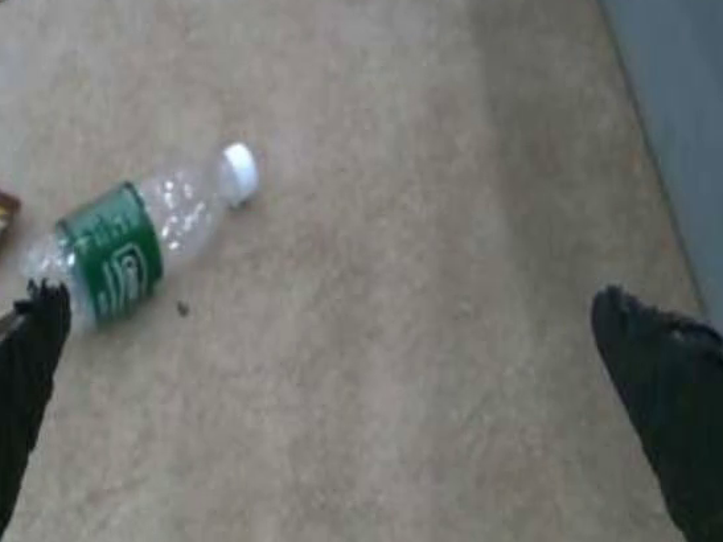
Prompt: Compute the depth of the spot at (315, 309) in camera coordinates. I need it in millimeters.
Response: ~452 mm

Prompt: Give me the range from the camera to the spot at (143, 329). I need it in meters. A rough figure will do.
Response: ~0.44 m

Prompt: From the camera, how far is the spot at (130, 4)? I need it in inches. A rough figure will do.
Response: ~25 in

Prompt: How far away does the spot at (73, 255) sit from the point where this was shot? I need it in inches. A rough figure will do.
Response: ~15 in

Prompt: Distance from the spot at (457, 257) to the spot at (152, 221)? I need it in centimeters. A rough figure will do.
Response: ~22 cm

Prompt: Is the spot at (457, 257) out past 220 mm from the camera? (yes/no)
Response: yes

